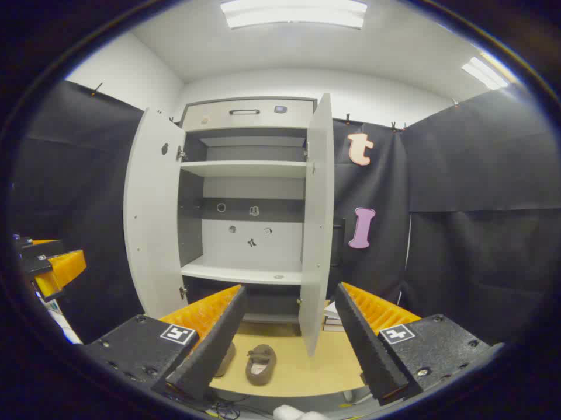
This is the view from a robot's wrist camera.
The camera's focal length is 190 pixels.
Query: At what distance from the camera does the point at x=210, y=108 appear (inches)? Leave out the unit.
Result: 24.4
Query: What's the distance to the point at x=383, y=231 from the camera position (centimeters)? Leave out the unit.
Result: 114.2
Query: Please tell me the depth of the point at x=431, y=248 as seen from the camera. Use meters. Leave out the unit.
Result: 0.877
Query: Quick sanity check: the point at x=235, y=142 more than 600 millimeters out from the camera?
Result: yes
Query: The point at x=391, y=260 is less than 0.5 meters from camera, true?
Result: no
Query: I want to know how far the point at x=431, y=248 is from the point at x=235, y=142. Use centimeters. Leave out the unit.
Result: 135.3
